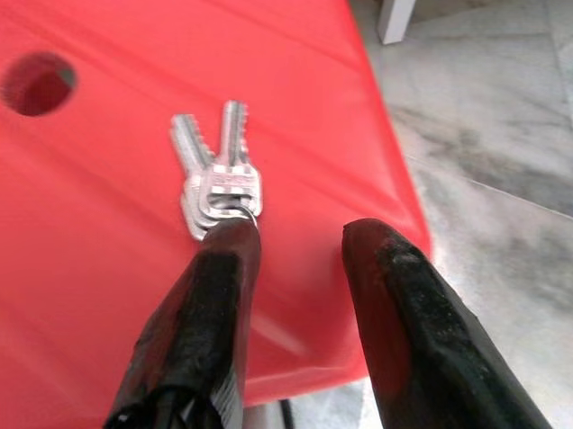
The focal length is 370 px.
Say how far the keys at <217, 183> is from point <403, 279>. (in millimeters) 74 millimetres.
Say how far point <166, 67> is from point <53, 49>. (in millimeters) 57 millimetres.
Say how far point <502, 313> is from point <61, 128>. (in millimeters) 583 millimetres.
